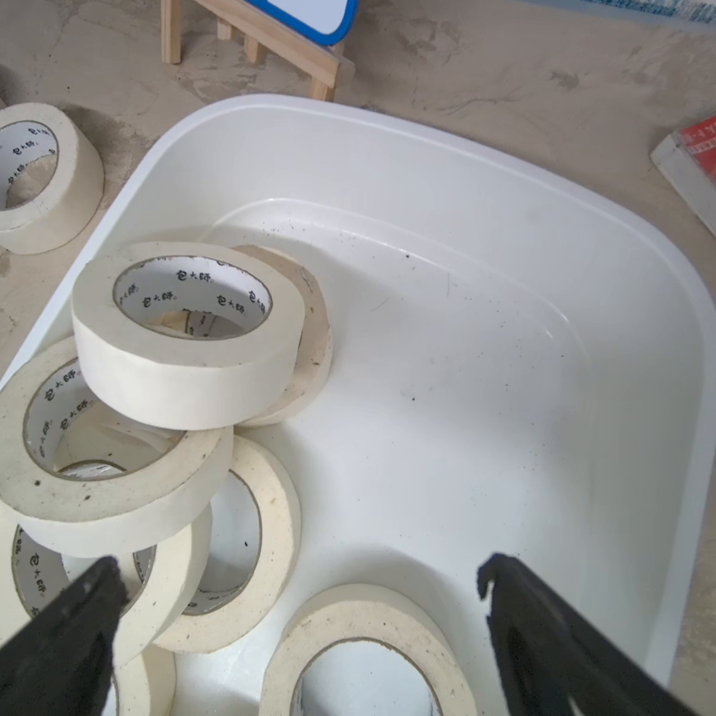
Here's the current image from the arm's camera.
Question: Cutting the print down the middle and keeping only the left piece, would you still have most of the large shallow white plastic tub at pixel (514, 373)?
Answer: No

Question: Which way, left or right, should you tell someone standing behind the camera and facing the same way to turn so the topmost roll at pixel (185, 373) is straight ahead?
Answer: Left

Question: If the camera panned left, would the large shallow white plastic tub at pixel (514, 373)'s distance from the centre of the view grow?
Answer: Yes

